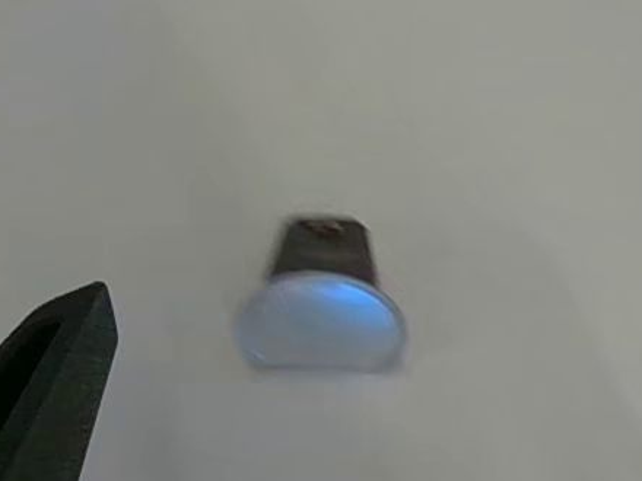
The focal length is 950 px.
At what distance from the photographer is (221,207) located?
0.280 m

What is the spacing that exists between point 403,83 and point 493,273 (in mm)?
66

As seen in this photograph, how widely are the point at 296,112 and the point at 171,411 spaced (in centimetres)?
9.7

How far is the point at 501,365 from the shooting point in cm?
26.1

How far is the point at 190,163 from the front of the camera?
0.940 ft

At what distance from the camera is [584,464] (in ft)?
0.815

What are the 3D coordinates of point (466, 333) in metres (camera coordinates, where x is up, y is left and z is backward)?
(-0.027, -0.041, -0.265)

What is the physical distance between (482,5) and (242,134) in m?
0.086

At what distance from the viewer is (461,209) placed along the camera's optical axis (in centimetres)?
27.7

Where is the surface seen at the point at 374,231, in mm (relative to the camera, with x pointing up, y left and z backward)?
(2, -16, -273)

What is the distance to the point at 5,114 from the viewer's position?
11.76 inches

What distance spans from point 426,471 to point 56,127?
0.496 feet

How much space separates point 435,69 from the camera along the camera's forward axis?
0.966 feet

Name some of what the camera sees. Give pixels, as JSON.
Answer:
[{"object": "capsule", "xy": [320, 311]}]

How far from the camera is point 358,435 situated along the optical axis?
25.3cm
